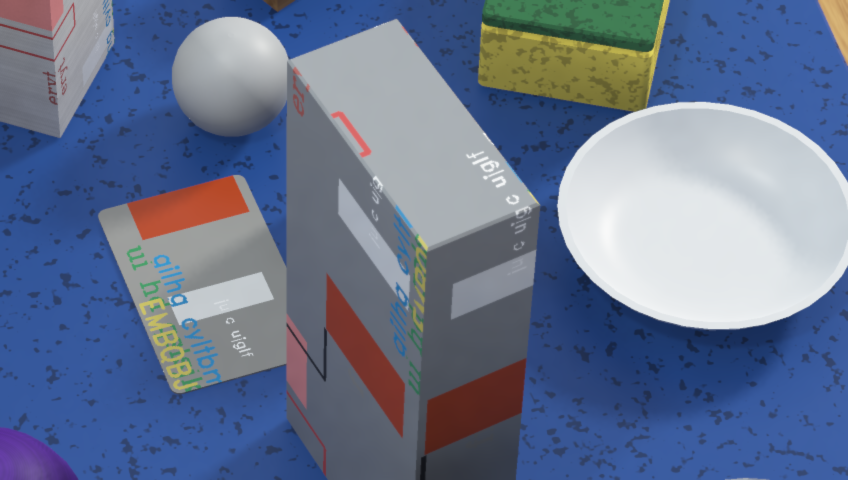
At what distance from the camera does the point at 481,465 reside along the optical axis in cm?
101.6

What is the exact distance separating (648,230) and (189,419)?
0.18 m

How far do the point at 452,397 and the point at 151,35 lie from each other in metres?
0.28

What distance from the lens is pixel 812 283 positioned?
3.698 ft

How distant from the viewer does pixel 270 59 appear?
3.788 ft

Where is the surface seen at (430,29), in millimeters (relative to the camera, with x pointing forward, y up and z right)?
(1217, 77, 2)

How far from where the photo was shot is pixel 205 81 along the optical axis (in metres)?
1.15

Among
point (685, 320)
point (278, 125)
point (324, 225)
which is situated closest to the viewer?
point (324, 225)

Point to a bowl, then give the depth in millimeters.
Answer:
(706,215), 1157 millimeters

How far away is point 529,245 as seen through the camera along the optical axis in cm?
94.5

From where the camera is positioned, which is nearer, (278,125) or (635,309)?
(635,309)

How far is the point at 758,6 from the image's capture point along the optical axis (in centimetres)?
123.0

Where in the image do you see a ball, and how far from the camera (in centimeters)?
(231, 76), 114.8 centimeters

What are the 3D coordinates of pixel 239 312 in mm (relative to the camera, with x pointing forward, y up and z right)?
(1126, -25, -63)

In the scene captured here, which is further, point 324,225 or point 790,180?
point 790,180

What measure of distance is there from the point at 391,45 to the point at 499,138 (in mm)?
216

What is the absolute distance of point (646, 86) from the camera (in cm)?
118.1

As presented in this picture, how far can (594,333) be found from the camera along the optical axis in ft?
3.69

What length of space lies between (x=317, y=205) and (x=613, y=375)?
6.57 inches
